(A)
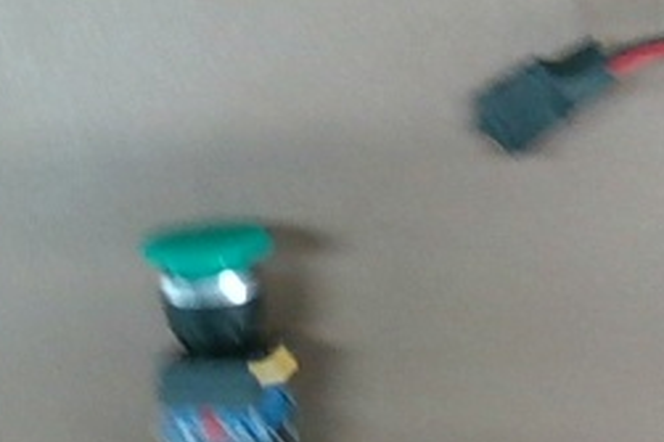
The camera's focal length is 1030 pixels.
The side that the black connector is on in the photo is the right.
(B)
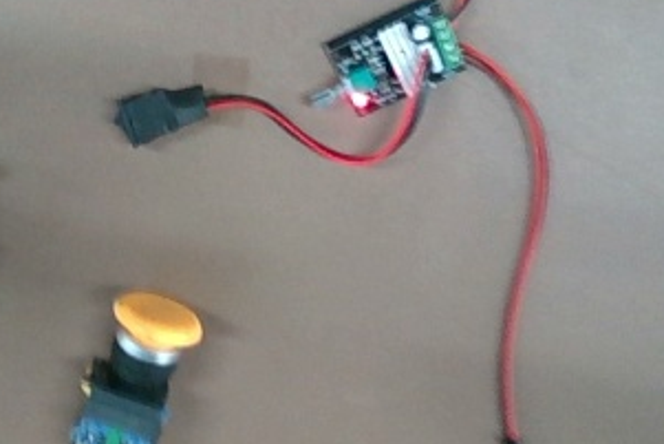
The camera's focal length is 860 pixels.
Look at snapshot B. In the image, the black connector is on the left.
